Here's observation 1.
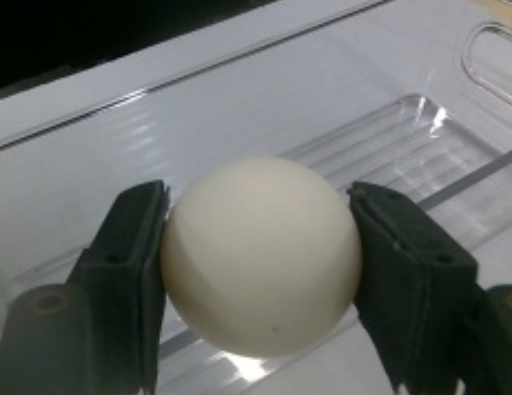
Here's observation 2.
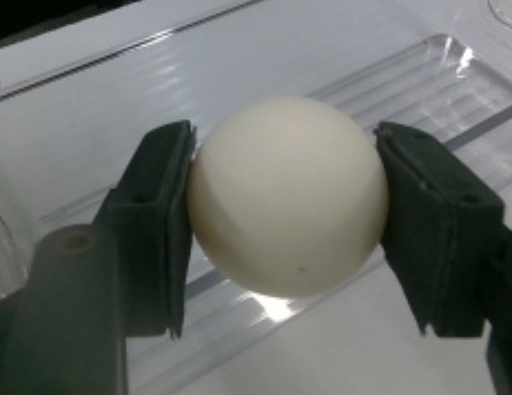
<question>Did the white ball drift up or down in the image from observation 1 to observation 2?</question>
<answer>up</answer>
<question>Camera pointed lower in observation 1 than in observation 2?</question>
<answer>no</answer>
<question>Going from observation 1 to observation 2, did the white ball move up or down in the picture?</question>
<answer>up</answer>
